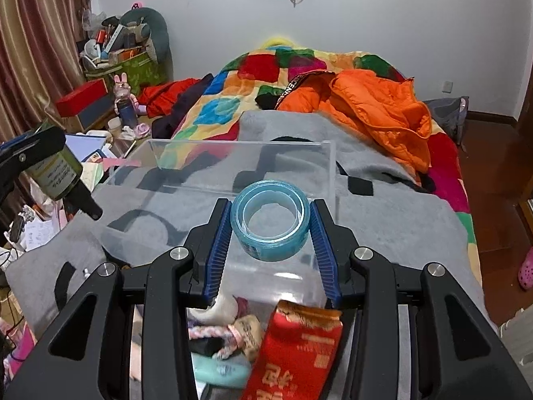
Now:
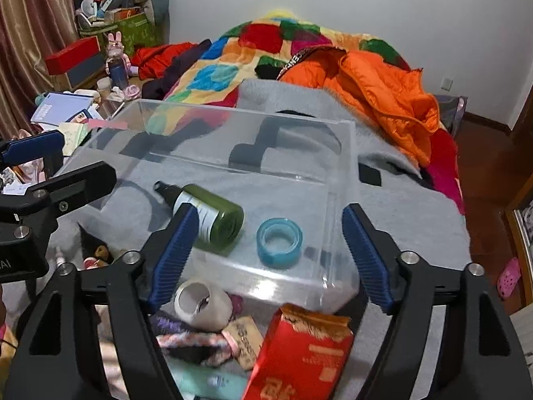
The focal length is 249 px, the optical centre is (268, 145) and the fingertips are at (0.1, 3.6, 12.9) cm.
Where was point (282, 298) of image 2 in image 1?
[280, 298]
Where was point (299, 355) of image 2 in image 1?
[294, 344]
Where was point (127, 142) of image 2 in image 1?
[142, 178]
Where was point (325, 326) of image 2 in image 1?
[317, 318]
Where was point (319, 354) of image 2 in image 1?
[312, 343]
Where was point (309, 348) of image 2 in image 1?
[302, 337]
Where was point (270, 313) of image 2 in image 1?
[271, 311]
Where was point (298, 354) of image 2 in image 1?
[293, 343]
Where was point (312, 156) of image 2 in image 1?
[306, 175]
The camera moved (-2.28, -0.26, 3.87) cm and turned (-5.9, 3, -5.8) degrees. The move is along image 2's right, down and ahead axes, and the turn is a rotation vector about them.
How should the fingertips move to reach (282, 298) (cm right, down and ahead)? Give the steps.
Match in image 1: (280, 298)
Lens distortion: large, but it has little effect on this depth
Corrected for the turn = (280, 298) rotated by (5.9, -3, 5.8) degrees = (253, 265)
Shift in y = 265 - 298 = -33 px
Pixels from centre = 265 - 145 = 120 px
Depth = (focal length × move down - pixels from centre × move ahead) / shift = (249 × (-0.26) - 120 × 3.87) / (-33) = (-64.74 - 464.4) / (-33) = -529.14 / (-33) = 16.0 cm
Right of the camera ≈ 1.1 cm
Down from the camera ≈ 11.5 cm
Offset = (right, down, depth) - fingertips = (1.1, 11.5, 16.0) - (0.1, 3.6, 12.9) = (1.0, 7.9, 3.1) cm
Would the fingertips close on that exact spot? no
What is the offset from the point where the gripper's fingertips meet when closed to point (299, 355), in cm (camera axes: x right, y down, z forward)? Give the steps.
Match in image 1: (294, 344)
Lens distortion: too large to triangulate
Depth ≈ 11.4 cm
Right of the camera ≈ 2.0 cm
Down from the camera ≈ 13.3 cm
Offset = (right, down, depth) - fingertips = (2.0, 13.3, 11.4) - (0.1, 3.6, 12.9) = (1.9, 9.7, -1.5) cm
Would the fingertips close on that exact spot? no
